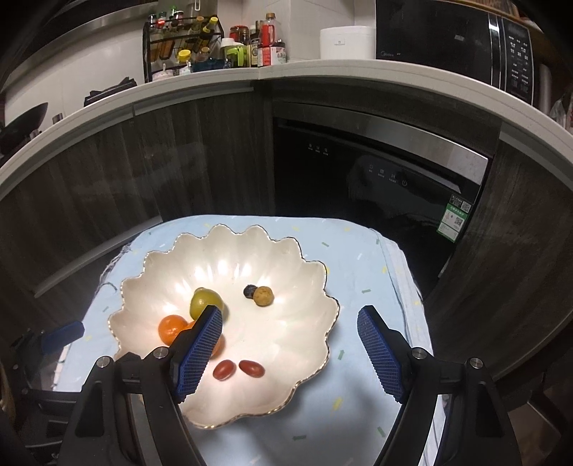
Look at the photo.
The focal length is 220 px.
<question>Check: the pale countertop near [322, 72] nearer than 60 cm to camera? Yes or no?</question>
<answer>Yes</answer>
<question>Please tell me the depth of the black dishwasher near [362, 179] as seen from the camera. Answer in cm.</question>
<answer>45.5 cm</answer>
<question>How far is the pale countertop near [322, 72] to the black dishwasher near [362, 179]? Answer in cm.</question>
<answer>25.6 cm</answer>
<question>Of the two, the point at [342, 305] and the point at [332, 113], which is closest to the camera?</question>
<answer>The point at [342, 305]</answer>
